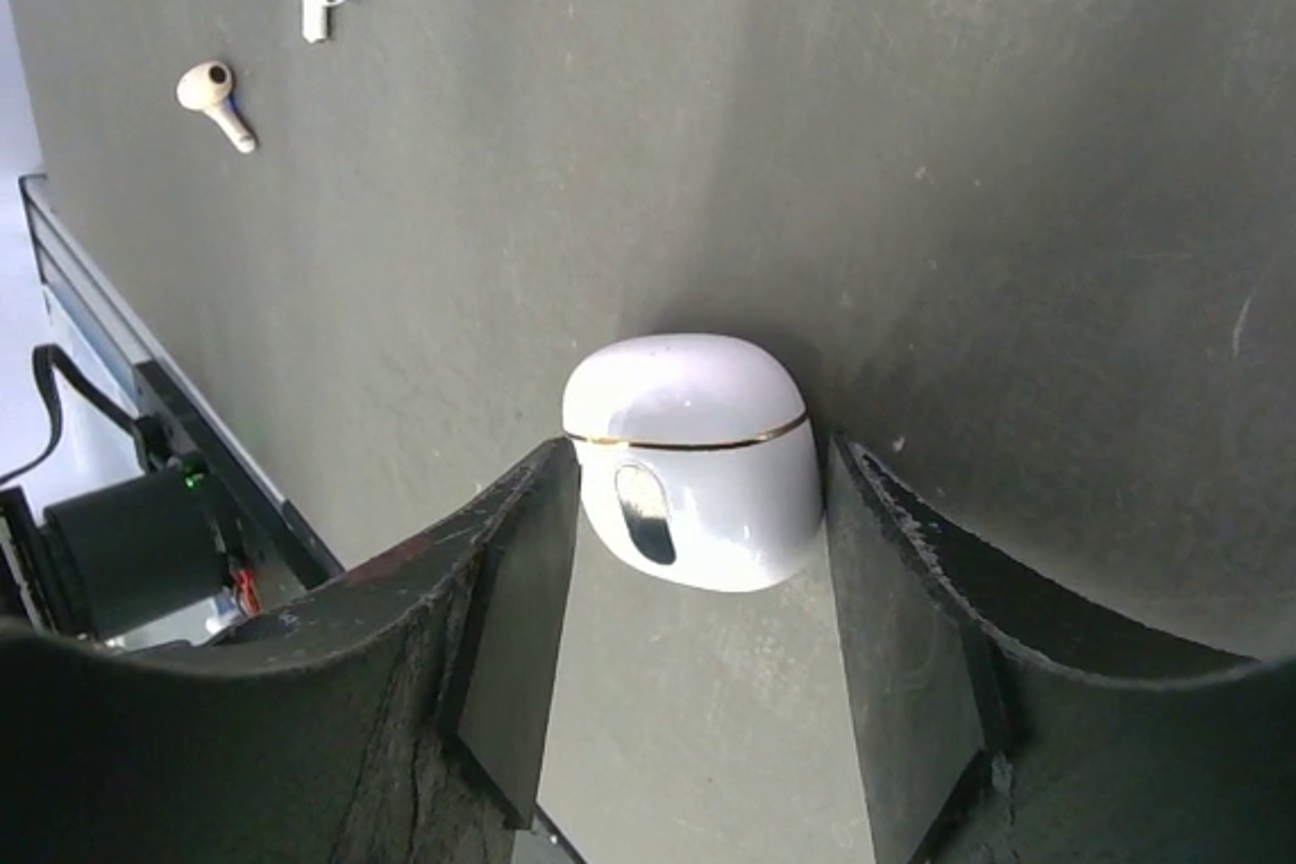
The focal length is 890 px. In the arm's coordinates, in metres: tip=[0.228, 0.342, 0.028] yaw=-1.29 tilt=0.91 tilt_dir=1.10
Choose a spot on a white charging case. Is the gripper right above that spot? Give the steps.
White charging case: pixel (688, 429)
Going straight down, the gripper lands at: (703, 456)
Offset right in the image ≈ -0.002 m
Offset up in the image ≈ 0.005 m
Image right, in the arm's axes = (cos(yaw), sin(yaw)) = (cos(-1.29), sin(-1.29)) = (0.277, -0.961)
Image up, in the arm's axes = (-sin(yaw), cos(yaw)) = (0.961, 0.277)
Move = offset right · image right + offset up · image up = -0.002 · (0.277, -0.961) + 0.005 · (0.961, 0.277) = (0.004, 0.003) m
Goal = tip + move = (0.228, 0.342) + (0.004, 0.003) = (0.232, 0.345) m
Length of the move = √(0.004² + 0.003²) = 0.005 m
Lined up (within 0.02 m)? 0.005 < 0.02, so yes
